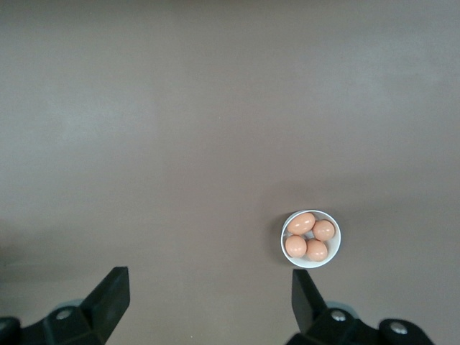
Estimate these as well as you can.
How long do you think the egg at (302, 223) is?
approximately 5.5 cm
